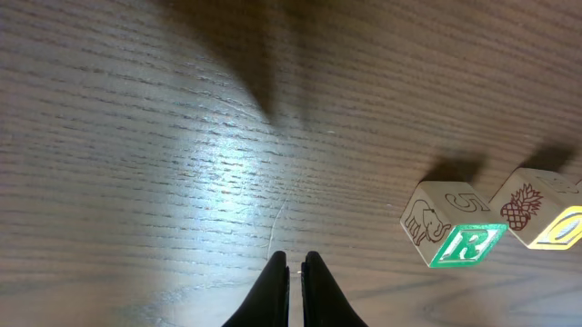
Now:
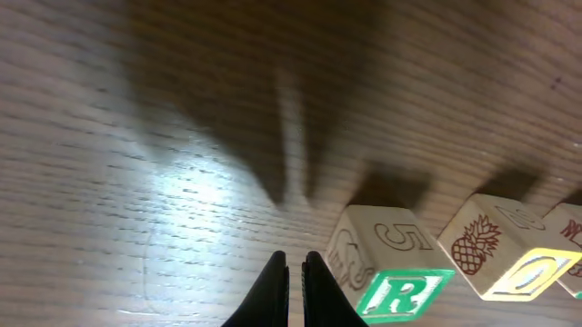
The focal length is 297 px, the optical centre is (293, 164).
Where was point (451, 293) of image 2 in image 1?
[496, 252]
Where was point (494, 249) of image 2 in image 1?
[537, 209]
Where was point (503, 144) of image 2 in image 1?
[543, 128]
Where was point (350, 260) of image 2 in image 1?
[427, 221]
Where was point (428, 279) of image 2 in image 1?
[489, 231]
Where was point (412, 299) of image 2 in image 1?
[476, 248]
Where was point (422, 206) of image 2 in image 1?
[477, 179]
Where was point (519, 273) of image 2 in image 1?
[558, 227]
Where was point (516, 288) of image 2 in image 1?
[555, 239]
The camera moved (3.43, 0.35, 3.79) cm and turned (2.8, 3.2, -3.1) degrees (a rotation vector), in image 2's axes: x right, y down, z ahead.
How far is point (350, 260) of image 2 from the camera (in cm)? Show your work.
In image 1: (427, 221)
Lens distortion: small
Without the rotation = (427, 221) rotated by (-2.8, -3.2, 3.1) degrees = (405, 241)
Parallax in x = 405 − 350 = 55 px
Pixels from centre = 405 − 293 = 112 px
Depth = (focal length × move right − pixels from centre × move ahead) / parallax = (297 × 3.43 − 112 × 3.79) / 55 = (1018.71 − 424.48) / 55 = 594.23 / 55 = 10.8 cm
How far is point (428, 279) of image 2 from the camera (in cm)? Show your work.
In image 1: (489, 231)
Lens distortion: small
Without the rotation = (489, 231) rotated by (-2.8, -3.2, 3.1) degrees = (464, 254)
Parallax in x = 464 − 428 = 36 px
Pixels from centre = 464 − 293 = 171 px
Depth = (focal length × move right − pixels from centre × move ahead) / parallax = (297 × 3.43 − 171 × 3.79) / 36 = (1018.71 − 648.09) / 36 = 370.62 / 36 = 10.3 cm
